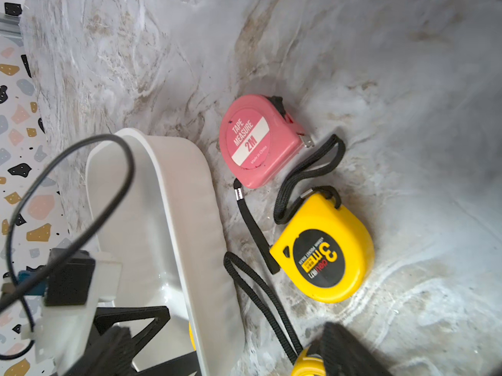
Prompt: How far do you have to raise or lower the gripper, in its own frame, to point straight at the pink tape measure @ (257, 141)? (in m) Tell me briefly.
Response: The gripper should go 0.035 m up.

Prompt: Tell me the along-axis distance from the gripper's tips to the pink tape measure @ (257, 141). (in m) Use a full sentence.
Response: Moving straight along its axis, the tool tip reaches the level of the pink tape measure @ (257, 141) after 0.118 m.

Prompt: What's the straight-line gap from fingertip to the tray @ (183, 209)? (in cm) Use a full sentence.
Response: From the end effector fingertips to the tray @ (183, 209) it is 12.1 cm.

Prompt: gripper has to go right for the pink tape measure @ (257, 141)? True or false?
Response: true

